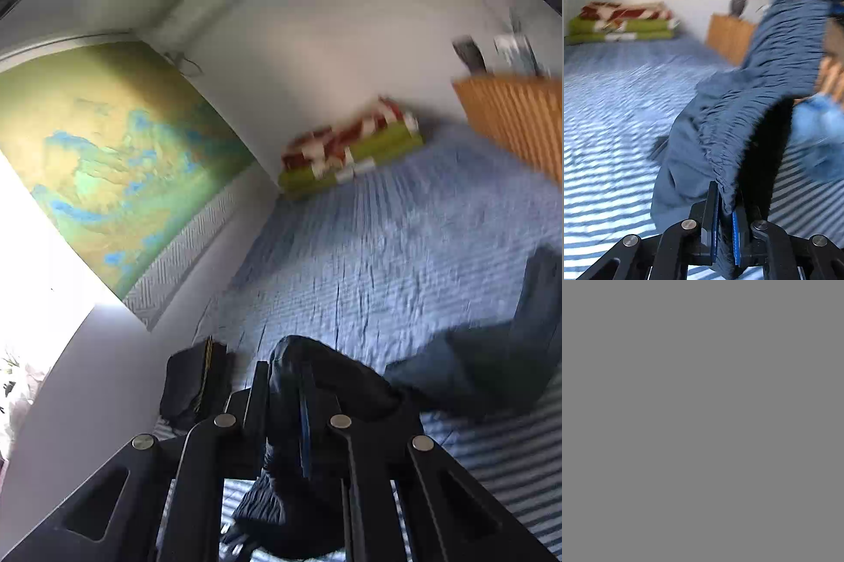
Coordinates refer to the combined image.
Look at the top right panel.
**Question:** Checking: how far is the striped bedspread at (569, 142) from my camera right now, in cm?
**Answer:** 38.1 cm

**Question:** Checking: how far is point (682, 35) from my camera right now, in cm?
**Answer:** 154.3 cm

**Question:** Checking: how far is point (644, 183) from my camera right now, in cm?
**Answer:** 35.2 cm

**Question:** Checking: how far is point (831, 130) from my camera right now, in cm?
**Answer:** 45.9 cm

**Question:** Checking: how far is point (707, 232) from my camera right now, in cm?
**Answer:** 7.4 cm

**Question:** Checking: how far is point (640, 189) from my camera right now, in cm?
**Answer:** 34.2 cm

